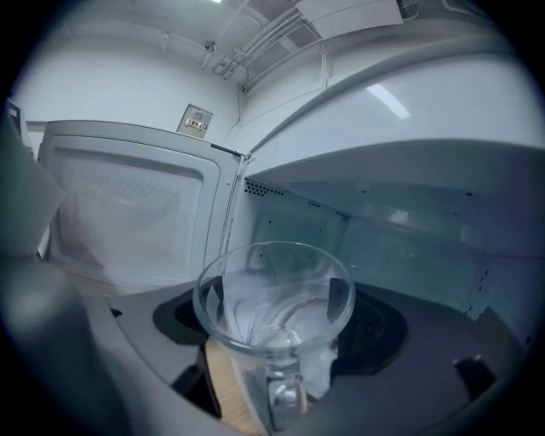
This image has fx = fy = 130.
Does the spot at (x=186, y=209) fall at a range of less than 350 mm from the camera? Yes.
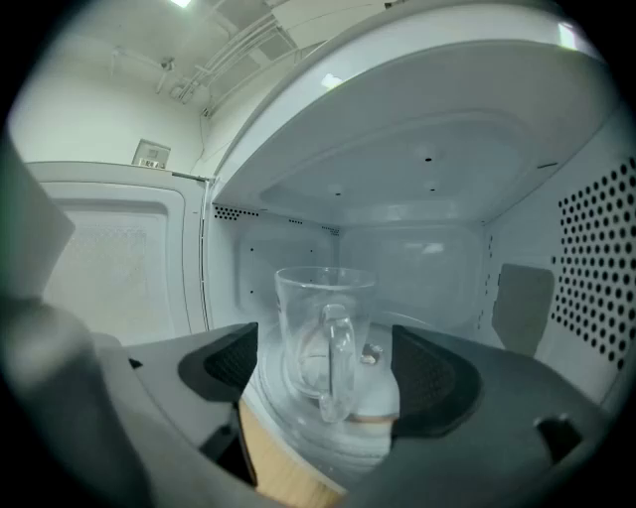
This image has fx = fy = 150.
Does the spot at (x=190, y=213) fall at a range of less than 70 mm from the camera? No.
